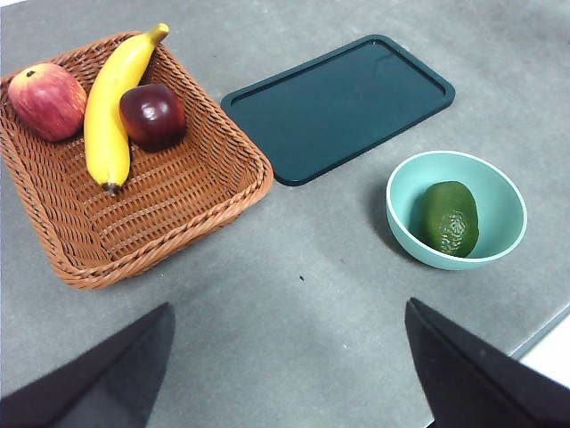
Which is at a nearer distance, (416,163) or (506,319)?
(506,319)

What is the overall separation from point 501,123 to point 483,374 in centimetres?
48.7

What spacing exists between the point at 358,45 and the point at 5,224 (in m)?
0.479

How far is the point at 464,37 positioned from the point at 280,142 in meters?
0.339

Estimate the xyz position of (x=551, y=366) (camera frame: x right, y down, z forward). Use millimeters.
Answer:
(215, 126, 335)

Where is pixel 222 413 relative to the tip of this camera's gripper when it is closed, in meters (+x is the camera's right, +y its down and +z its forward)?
(-0.054, 0.123, 0.188)

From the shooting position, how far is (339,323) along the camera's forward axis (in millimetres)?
352

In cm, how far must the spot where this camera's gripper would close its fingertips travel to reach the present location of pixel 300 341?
23.3

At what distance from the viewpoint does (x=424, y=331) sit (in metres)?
0.105

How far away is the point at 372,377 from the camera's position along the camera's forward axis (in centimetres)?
32.7

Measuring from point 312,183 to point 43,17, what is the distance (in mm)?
505

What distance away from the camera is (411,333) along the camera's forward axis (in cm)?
11.7

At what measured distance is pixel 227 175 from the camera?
0.412m

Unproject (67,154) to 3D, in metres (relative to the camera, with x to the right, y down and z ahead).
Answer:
(-0.243, -0.064, 0.441)

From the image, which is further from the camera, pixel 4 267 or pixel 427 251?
pixel 4 267

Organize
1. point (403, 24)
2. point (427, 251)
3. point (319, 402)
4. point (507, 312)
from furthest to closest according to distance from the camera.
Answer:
1. point (403, 24)
2. point (507, 312)
3. point (427, 251)
4. point (319, 402)

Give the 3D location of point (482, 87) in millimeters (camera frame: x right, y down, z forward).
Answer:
(248, -164, 529)

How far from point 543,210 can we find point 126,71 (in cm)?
46.3

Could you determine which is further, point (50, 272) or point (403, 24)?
point (403, 24)

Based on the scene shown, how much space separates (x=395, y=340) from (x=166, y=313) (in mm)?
272

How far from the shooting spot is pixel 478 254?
36.8 centimetres

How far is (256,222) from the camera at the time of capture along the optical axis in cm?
40.9

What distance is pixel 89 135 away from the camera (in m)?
0.405

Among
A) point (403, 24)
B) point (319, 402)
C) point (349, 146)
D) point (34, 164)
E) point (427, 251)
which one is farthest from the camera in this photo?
point (403, 24)

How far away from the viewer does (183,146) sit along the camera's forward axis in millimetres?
448

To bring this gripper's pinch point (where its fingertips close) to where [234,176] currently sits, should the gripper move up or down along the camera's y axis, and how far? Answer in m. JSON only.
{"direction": "up", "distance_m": 0.068}

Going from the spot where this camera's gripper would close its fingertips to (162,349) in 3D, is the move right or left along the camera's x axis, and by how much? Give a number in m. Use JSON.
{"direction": "left", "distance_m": 0.037}
